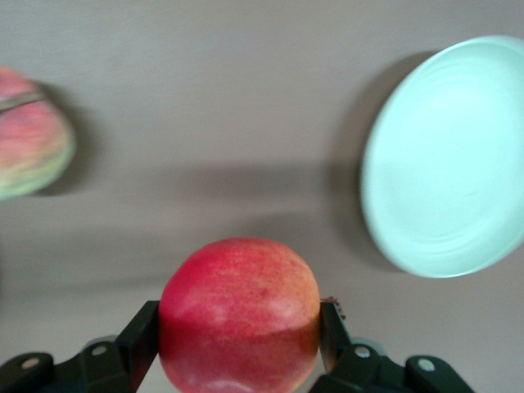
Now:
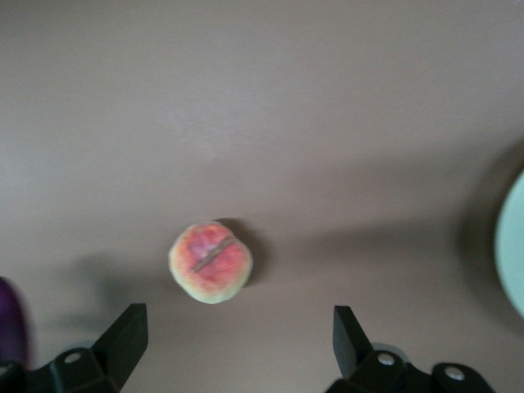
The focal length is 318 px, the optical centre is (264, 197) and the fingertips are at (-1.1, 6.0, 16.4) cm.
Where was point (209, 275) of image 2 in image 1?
out of view
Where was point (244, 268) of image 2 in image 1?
[56, 145]
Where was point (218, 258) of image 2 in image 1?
[5, 116]
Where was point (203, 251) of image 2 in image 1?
out of view
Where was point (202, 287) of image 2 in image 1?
out of view
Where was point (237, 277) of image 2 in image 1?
[42, 156]
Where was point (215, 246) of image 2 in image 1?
[4, 99]
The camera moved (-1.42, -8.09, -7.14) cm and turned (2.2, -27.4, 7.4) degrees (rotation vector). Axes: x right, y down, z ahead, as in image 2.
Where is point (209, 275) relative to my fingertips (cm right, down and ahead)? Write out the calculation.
In image 1: out of view, so can't triangulate
Estimated depth ≈ 29.1 cm
Right of the camera = (x - centre x) · depth / focal length = (209 - 264) · 29.1 / 318 = -5.0 cm
Down from the camera = (y - centre y) · depth / focal length = (275 - 197) · 29.1 / 318 = 7.1 cm
Offset = (right, down, depth) - fingertips = (-5.0, 7.1, 29.1) - (-1.1, 6.0, 16.4) = (-3.9, 1.1, 12.7) cm
Between the fingers? no
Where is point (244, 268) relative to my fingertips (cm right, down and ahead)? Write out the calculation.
In image 1: (56, 145)
Lens distortion: small
Corrected for the turn = (56, 145) rotated by (-2.2, 27.4, -7.4) degrees = (229, 179)
Parallax in y = 179 - 268 = -89 px
Pixels from centre = 179 - 197 = -18 px
Depth = (focal length · move down - pixels from centre · move ahead) / parallax = (318 · (-8.09) - (-18) · (-7.14)) / (-89) = (-2572.62 - 128.52) / (-89) = -2701.14 / (-89) = 30.3 cm
Right of the camera = (x - centre x) · depth / focal length = (244 - 264) · 30.3 / 318 = -1.9 cm
Down from the camera = (y - centre y) · depth / focal length = (268 - 197) · 30.3 / 318 = 6.8 cm
Offset = (right, down, depth) - fingertips = (-1.9, 6.8, 30.3) - (-1.1, 6.0, 16.4) = (-0.8, 0.8, 13.9) cm
Between the fingers? no
